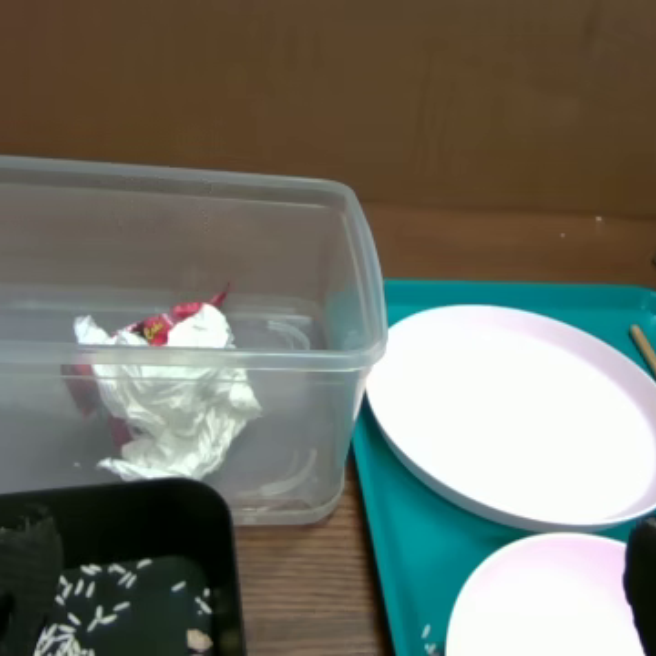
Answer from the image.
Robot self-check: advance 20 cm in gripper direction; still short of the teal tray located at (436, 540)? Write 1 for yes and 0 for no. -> 0
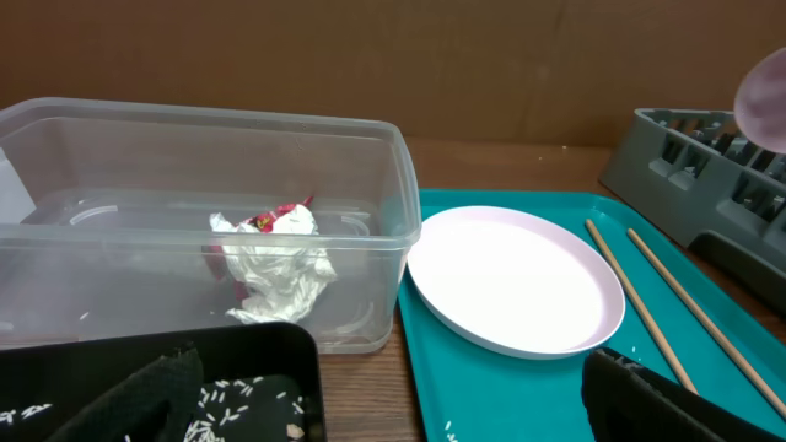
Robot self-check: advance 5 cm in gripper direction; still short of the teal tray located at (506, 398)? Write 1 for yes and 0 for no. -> 1
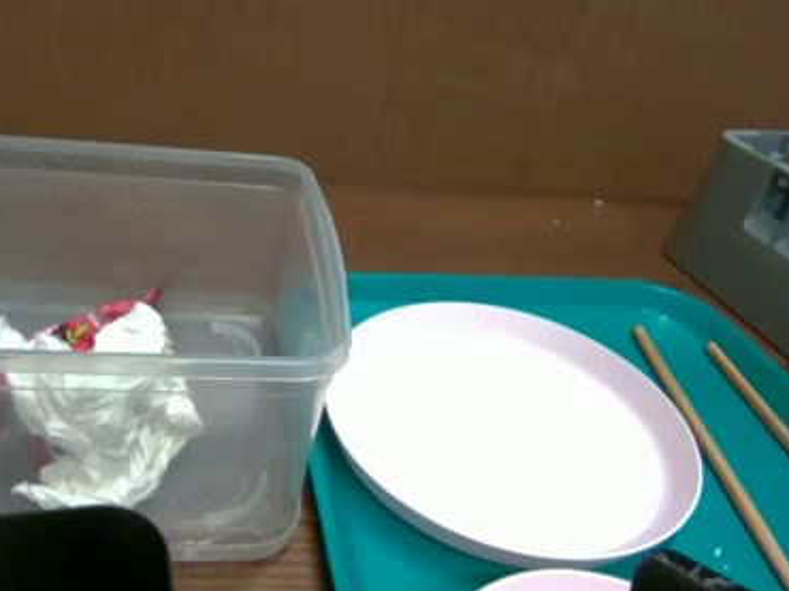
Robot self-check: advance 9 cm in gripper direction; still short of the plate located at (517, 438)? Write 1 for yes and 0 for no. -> 1
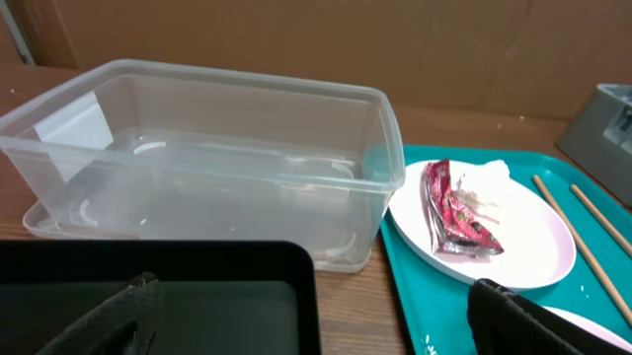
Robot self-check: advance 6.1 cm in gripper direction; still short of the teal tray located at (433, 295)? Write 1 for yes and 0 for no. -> 1
